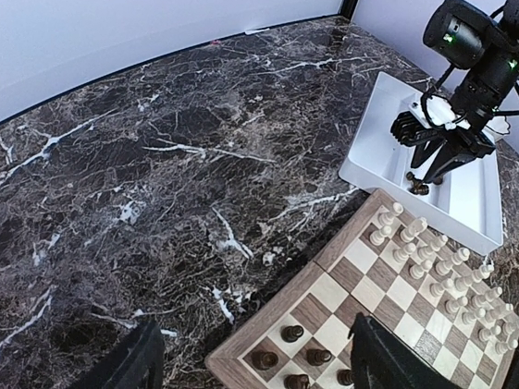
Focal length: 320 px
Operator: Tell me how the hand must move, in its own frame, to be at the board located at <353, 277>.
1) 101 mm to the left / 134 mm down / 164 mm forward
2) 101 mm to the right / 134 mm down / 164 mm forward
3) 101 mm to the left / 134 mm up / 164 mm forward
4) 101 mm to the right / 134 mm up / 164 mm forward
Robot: 2)
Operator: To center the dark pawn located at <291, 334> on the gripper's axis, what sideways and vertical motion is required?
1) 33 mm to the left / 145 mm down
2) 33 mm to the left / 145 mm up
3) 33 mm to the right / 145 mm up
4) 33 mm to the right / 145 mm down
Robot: 4)
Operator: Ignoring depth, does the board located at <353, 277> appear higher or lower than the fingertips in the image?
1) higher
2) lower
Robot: 1)
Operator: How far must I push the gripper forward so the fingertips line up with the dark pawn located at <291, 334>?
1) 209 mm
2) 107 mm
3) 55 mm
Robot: 2)
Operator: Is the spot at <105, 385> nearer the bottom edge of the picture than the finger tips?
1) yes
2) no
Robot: 1)
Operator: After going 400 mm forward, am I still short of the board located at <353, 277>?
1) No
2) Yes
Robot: 1)
